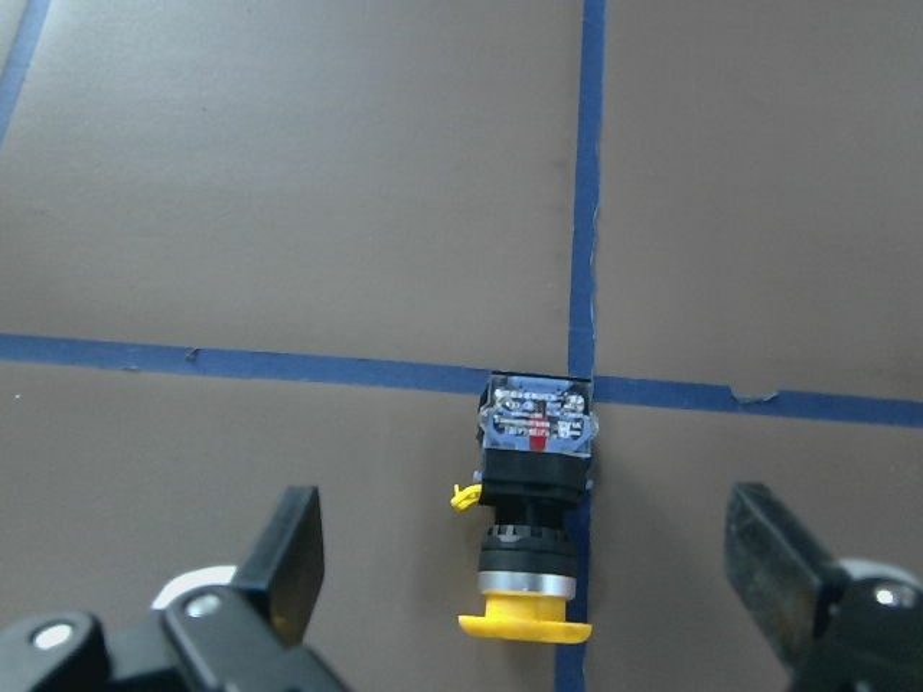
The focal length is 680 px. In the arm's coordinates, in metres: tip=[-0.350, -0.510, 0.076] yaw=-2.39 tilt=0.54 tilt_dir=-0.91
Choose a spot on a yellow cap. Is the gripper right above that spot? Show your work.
Yellow cap: at (514, 616)
Where the gripper would land: (508, 520)
Offset right in the image ~ 0.002 m
Offset up in the image ~ -0.026 m
Image right, in the arm's axes = (cos(yaw), sin(yaw)) = (cos(-2.39), sin(-2.39)) = (-0.731, -0.683)
Image up, in the arm's axes = (-sin(yaw), cos(yaw)) = (0.683, -0.731)
Move = offset right * image right + offset up * image up = 0.002 * (-0.731, -0.683) + (-0.026) * (0.683, -0.731) = (-0.019, 0.018) m
Goal = tip + move = (-0.350, -0.510) + (-0.019, 0.018) = (-0.369, -0.492) m
Distance to move = sqrt((-0.019)**2 + 0.018**2) = 0.026 m
Lined up (within 0.02 m)? 0.026 >= 0.02, so no
